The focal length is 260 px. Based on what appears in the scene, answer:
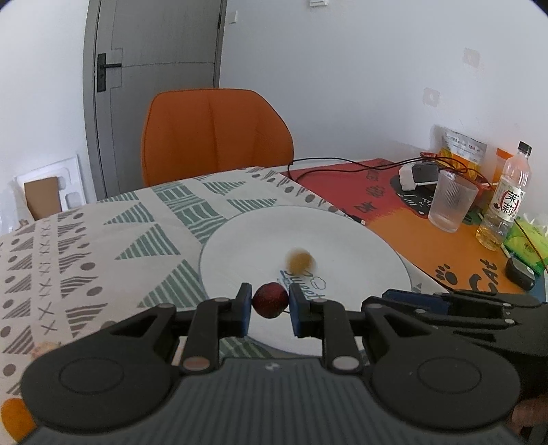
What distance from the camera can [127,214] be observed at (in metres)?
0.334

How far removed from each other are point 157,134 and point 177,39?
1.125 meters

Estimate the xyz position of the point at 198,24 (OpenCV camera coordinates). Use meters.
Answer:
(-0.461, -1.281, 1.159)

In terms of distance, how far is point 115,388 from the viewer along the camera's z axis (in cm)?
4.3

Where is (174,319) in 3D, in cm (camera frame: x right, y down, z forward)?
(-3.7, 3.4, 8.7)

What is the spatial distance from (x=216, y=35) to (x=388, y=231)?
1638mm

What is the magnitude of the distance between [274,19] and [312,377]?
138.6cm

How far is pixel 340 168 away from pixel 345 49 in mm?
553

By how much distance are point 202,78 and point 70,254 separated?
1539mm

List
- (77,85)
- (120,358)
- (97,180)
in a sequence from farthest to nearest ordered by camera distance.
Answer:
(97,180), (77,85), (120,358)

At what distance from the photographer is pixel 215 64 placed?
4.552ft

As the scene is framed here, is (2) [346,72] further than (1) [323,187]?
Yes

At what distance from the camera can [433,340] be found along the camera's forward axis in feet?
0.202

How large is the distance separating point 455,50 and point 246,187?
737 mm

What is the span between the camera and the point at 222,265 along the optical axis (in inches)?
9.29

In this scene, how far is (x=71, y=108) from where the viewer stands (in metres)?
0.969

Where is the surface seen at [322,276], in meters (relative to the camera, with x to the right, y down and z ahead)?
(0.054, 0.051, 0.268)

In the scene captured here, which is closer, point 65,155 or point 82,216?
point 82,216

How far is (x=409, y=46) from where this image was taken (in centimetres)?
56.5

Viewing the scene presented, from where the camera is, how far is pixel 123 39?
3.110 ft

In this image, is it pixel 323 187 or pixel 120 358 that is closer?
pixel 120 358

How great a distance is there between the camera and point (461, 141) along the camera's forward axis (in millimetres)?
531

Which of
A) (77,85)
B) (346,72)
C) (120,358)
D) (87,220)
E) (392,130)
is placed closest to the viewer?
(120,358)
